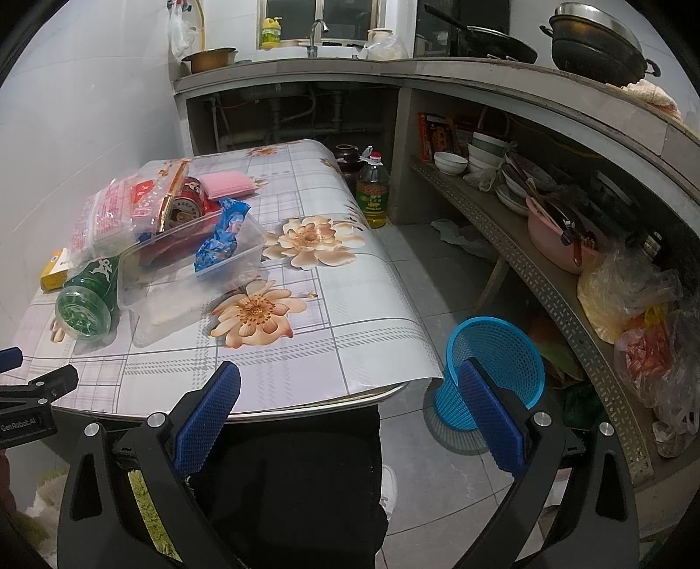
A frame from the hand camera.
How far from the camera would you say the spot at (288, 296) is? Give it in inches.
Its depth is about 9.9 inches.
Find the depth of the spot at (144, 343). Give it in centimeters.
20.0 centimeters.
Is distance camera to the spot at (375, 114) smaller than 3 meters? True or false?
true
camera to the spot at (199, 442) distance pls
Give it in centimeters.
6.7 centimeters.
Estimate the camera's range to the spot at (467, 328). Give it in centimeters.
Roughly 58.1 centimeters from the viewpoint.
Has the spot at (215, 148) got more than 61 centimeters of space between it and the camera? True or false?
true
